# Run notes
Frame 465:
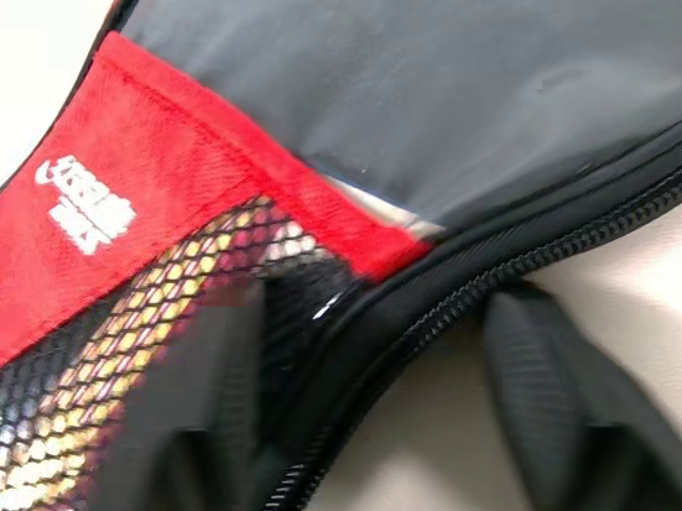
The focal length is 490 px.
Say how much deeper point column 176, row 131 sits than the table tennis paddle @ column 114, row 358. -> 2.6 centimeters
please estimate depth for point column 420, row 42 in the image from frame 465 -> 10.9 centimeters
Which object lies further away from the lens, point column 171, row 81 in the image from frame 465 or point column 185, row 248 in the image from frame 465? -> point column 171, row 81 in the image from frame 465
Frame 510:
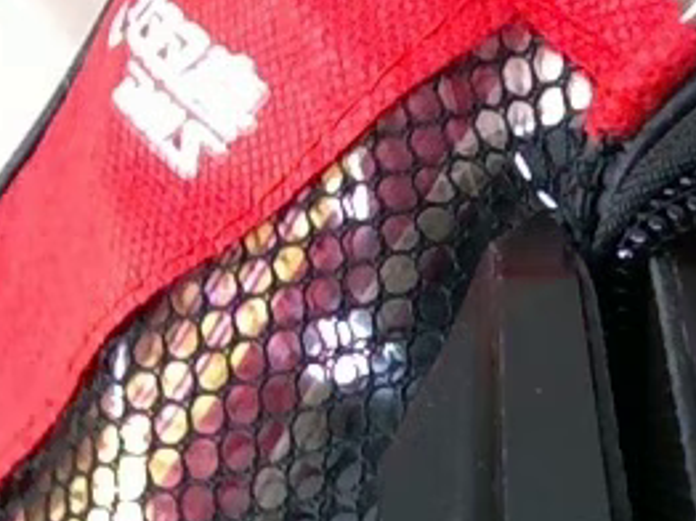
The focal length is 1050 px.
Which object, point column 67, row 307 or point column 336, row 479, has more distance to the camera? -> point column 67, row 307
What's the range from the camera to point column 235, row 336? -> 11.6 centimeters
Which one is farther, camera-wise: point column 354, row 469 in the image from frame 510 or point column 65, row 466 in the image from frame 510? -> point column 65, row 466 in the image from frame 510
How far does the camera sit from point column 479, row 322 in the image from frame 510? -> 7.5 centimeters
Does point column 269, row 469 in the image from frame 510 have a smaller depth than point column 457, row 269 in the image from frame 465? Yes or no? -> no
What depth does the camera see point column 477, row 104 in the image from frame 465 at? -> 9.6 centimeters
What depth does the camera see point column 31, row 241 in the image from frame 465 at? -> 11.1 centimeters
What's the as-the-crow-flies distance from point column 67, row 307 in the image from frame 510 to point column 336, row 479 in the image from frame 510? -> 4.7 centimeters
